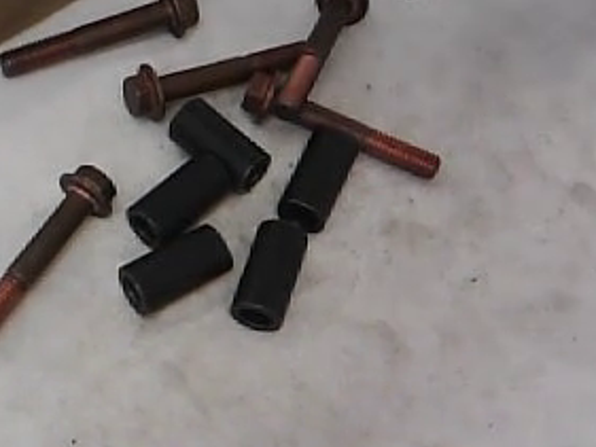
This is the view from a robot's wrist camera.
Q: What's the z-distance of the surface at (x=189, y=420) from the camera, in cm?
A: about 32.0 cm
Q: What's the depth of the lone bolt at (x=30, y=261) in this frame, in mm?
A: about 324 mm
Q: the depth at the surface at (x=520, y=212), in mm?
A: about 382 mm
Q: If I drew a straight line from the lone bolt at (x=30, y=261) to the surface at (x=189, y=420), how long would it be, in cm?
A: about 7.1 cm
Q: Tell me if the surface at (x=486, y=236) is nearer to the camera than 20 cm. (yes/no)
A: no
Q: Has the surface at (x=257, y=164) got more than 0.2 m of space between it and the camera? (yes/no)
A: yes
